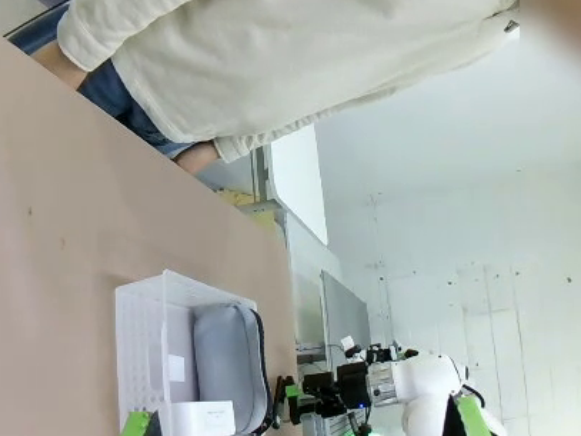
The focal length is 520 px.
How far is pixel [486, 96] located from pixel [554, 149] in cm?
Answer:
83
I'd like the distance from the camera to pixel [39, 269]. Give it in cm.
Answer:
46
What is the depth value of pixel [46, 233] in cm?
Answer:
48
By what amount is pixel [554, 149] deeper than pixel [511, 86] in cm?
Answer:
53
